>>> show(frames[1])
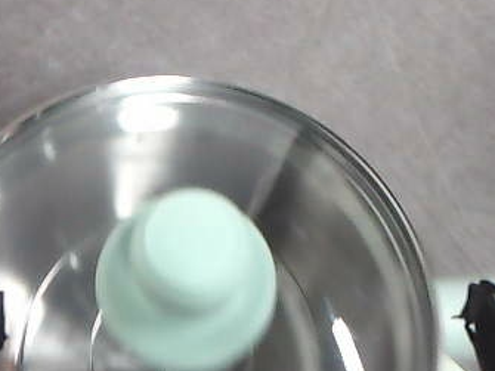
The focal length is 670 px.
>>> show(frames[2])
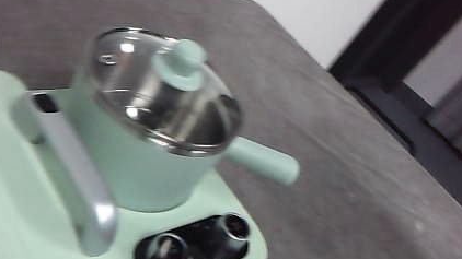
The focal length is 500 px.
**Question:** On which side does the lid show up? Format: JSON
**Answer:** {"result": "left"}

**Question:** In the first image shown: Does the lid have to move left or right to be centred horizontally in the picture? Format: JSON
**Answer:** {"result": "left"}

